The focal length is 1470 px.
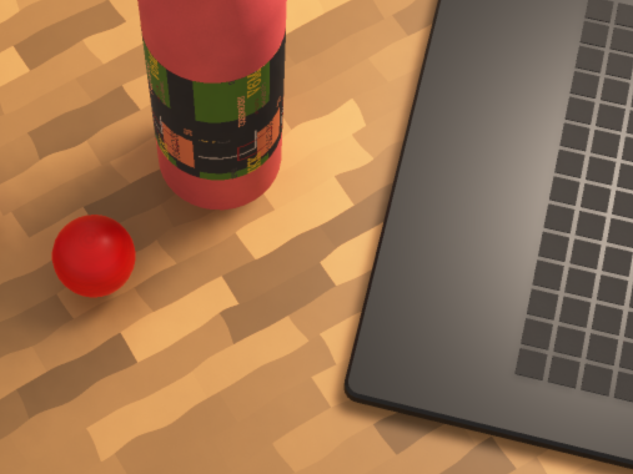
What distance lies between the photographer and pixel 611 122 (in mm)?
907

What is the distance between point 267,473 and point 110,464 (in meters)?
0.09

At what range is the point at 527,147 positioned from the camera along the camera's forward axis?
2.949ft

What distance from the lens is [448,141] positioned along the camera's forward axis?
89.9 centimetres

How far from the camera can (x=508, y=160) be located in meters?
0.90

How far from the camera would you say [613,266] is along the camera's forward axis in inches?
34.13

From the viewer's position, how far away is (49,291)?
0.86 meters

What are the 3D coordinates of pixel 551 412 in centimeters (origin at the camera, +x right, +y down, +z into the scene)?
(13.2, 9.9, 82.9)

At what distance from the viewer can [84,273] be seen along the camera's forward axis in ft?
2.70

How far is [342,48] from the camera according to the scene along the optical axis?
3.076ft

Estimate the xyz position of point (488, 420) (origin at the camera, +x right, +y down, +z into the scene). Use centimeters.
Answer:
(9.7, 10.3, 82.5)

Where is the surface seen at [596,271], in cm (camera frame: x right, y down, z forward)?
(16.4, 2.0, 86.6)

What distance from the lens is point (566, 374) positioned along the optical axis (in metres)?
0.84
